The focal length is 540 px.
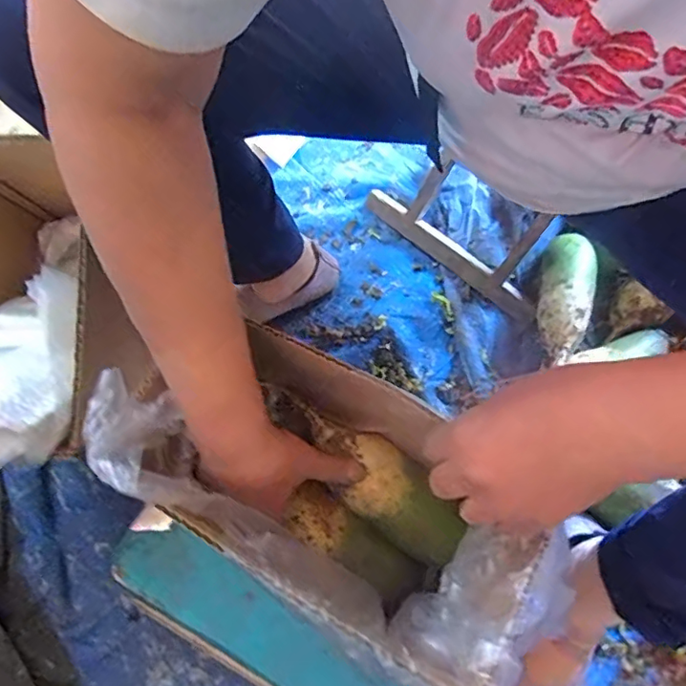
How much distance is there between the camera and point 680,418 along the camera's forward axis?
0.233 metres

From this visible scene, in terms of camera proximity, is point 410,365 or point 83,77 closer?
point 83,77

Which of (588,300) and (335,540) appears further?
(588,300)

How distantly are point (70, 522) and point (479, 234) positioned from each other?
61.9 cm

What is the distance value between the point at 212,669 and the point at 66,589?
0.185 meters

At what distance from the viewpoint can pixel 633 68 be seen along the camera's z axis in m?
0.226

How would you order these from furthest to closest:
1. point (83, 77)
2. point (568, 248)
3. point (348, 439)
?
point (568, 248) → point (348, 439) → point (83, 77)

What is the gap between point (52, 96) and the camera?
23.6 cm

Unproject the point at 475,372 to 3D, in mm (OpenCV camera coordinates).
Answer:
(166, 37, 672)

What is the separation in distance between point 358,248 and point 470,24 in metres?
0.503

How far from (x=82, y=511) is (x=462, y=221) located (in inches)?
23.58

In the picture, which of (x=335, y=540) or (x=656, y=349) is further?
(x=656, y=349)

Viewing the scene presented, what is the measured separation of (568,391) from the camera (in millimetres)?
263

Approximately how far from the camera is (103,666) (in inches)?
22.91

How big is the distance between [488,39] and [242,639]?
21.09 inches

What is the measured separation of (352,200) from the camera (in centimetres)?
75.2

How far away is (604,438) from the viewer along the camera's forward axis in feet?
0.810

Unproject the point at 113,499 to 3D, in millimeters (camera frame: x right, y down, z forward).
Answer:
(-274, 186, 639)

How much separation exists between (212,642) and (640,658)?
451 millimetres

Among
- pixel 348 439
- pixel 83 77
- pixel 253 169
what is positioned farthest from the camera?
pixel 253 169

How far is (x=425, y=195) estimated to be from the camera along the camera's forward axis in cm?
69.9

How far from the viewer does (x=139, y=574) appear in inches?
20.76

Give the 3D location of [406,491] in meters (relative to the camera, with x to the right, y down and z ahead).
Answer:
(0.051, 0.119, 0.430)
